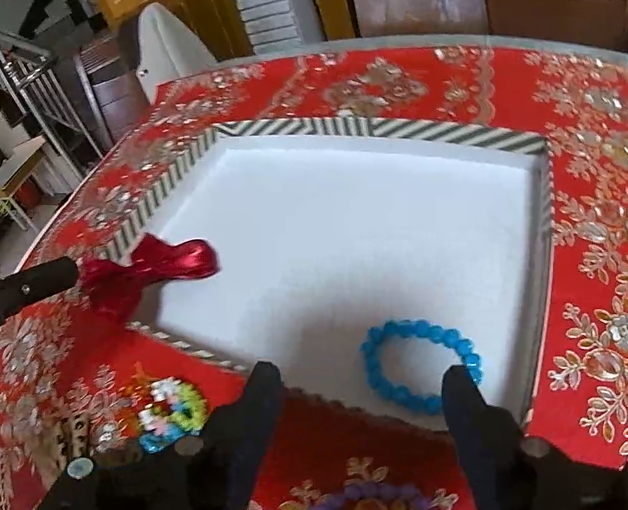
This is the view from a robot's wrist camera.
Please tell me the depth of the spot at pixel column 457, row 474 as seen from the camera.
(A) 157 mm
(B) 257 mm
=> A
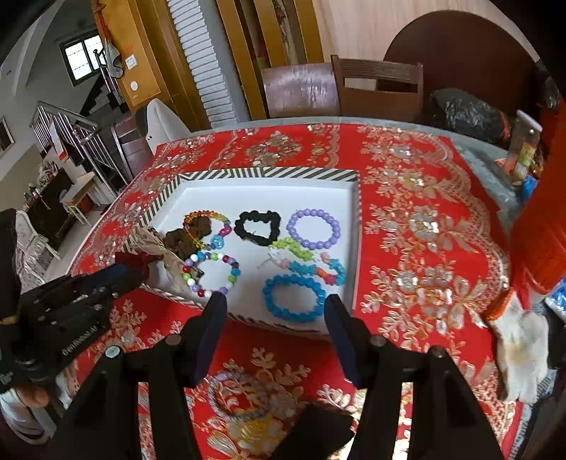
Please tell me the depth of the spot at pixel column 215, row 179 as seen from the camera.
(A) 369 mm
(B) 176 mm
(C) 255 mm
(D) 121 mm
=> A
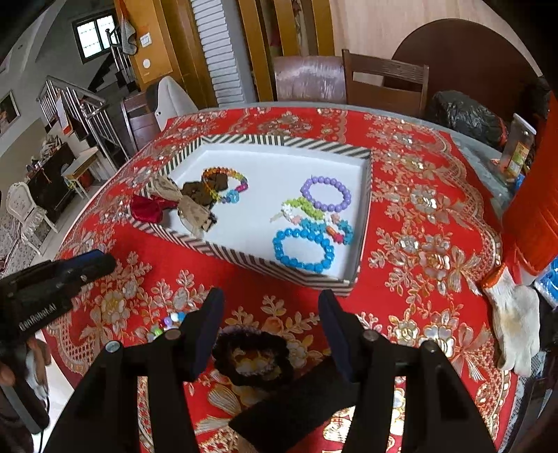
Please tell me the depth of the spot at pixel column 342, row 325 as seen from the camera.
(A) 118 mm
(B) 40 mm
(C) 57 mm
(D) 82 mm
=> D
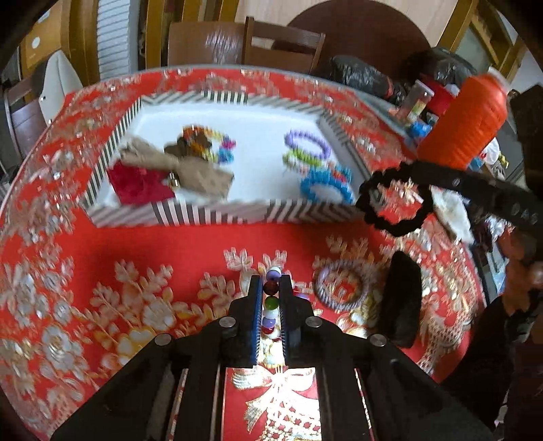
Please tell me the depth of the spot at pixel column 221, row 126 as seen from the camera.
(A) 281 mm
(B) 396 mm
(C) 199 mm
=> A
